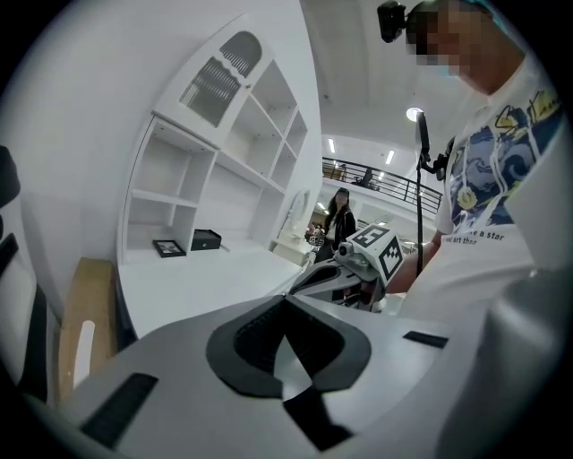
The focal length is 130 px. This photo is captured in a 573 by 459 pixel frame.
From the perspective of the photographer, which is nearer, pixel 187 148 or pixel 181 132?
pixel 181 132

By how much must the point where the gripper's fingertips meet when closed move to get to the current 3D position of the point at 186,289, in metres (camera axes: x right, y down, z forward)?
(-0.327, 0.140, 0.248)

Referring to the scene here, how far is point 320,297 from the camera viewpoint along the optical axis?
177 millimetres

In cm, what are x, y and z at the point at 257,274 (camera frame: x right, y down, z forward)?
(-14.2, 23.1, 65.5)

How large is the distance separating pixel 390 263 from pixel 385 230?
2.12 inches

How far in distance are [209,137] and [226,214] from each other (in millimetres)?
559

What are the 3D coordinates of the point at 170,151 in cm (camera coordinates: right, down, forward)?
(-50.2, -34.2, 43.3)

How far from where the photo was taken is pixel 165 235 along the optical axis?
53.4cm

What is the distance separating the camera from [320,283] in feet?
0.630

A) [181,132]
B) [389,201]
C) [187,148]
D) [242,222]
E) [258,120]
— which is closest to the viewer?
[181,132]

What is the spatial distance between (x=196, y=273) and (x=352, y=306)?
521 mm

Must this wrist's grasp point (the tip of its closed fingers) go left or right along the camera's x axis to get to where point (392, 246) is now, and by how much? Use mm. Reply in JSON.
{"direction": "right", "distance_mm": 160}

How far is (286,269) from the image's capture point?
852 millimetres

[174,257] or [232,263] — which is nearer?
[174,257]

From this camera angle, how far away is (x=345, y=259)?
22.2 cm

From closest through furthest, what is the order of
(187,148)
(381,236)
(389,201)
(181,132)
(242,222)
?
1. (381,236)
2. (181,132)
3. (187,148)
4. (242,222)
5. (389,201)

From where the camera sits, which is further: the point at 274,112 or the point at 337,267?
the point at 274,112

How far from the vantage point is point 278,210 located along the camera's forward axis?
3.494 feet

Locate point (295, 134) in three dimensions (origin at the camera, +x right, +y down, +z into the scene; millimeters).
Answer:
(79, -793, 987)

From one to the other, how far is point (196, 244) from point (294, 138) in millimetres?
1045

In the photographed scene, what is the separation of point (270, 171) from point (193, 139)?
1.603ft

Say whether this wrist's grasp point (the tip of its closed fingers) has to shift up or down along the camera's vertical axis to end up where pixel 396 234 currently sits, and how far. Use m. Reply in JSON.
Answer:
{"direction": "up", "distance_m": 0.045}

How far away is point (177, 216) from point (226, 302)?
466 mm

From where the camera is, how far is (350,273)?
0.640ft

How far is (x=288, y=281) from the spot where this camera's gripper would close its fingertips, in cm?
67.7

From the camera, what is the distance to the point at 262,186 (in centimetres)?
99.0

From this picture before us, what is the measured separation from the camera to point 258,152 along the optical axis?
0.804 m
